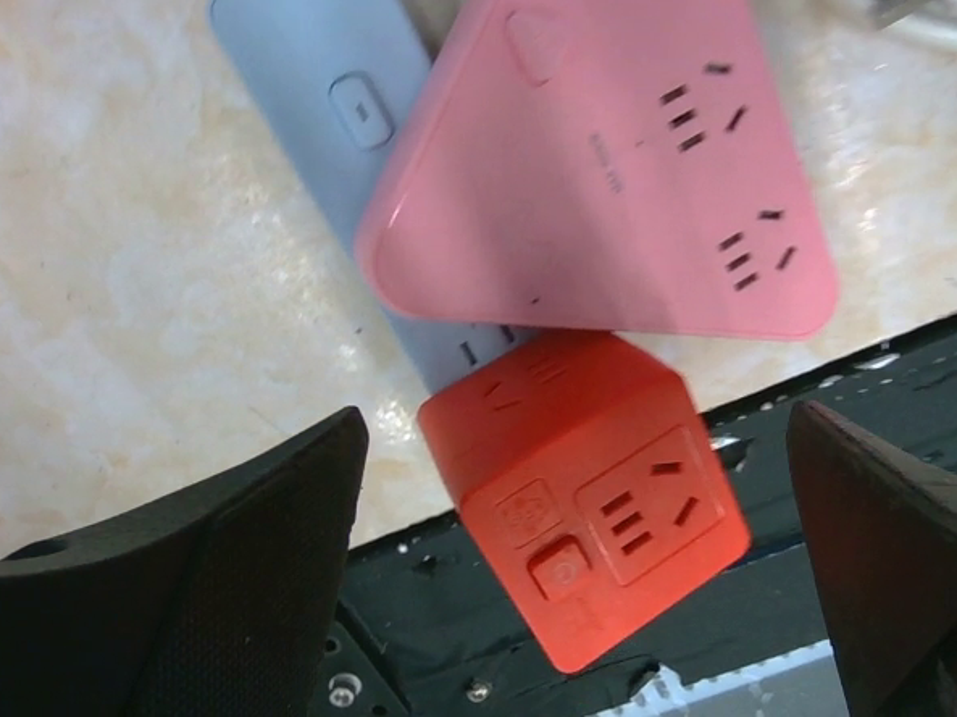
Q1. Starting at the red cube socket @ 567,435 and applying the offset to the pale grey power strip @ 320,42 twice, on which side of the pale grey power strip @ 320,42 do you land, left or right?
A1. Left.

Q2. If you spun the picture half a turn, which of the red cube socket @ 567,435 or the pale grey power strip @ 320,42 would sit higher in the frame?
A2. The red cube socket.

